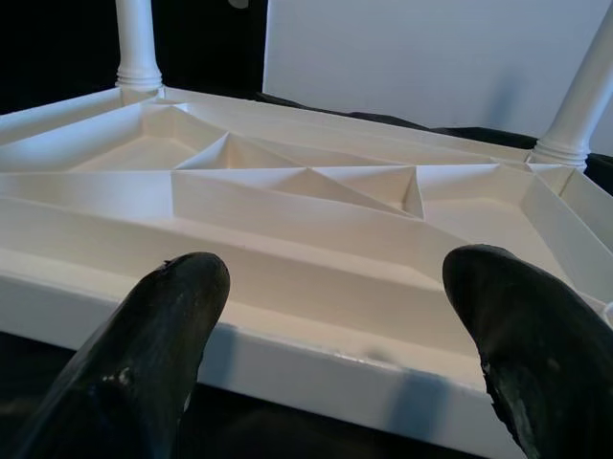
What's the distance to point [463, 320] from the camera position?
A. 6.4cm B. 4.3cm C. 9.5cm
C.
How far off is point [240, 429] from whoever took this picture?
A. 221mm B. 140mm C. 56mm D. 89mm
B.
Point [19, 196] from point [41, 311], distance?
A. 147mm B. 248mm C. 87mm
C.
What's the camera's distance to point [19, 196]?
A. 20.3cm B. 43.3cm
A.
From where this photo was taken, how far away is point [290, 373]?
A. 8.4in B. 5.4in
B.
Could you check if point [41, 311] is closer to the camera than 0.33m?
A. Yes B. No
A.
